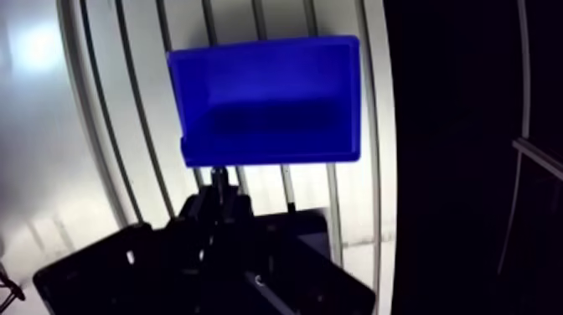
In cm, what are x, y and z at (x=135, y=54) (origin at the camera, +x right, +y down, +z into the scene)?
(-15.5, -12.1, 31.0)

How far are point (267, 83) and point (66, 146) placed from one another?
0.884ft

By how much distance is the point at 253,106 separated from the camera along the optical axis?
0.323 meters

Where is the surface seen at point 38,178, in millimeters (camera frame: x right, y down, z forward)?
(-345, 17, 369)

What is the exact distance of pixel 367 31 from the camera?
11.42 inches

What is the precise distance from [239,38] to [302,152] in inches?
5.23

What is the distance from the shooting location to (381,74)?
11.97 inches

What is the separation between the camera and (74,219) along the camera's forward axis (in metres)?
0.392

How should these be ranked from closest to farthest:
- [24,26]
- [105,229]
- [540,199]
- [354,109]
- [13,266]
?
[354,109] < [24,26] < [105,229] < [13,266] < [540,199]

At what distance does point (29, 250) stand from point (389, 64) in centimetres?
62.4

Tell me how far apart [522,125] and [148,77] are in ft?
5.186

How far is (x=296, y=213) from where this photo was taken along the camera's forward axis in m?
0.374

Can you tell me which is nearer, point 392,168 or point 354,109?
point 354,109

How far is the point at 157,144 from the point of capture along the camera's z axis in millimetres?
349

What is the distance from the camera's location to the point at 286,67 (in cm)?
30.5

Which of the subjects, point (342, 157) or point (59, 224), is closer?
point (342, 157)

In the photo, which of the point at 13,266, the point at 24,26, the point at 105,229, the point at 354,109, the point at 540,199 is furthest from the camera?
the point at 540,199

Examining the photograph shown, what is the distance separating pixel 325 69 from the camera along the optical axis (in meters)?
0.303

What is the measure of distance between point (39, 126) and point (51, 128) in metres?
0.023

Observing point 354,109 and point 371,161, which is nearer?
point 354,109

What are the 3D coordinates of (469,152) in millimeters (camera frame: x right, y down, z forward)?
(871, -65, 1276)

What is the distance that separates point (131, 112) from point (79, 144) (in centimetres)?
8.8

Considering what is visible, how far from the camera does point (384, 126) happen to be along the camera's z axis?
32.5cm
